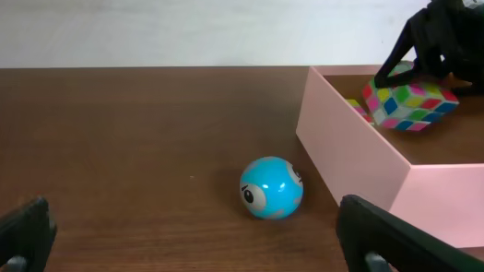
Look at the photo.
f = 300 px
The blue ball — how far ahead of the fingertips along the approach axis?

Approximately 13.5cm

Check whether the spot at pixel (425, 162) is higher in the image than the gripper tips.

Yes

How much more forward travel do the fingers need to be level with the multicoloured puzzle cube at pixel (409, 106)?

Approximately 20.8cm

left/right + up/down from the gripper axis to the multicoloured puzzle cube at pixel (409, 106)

Right: 22.1cm, down: 6.4cm

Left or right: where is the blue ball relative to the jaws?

Right

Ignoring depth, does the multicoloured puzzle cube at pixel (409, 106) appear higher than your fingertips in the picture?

Yes

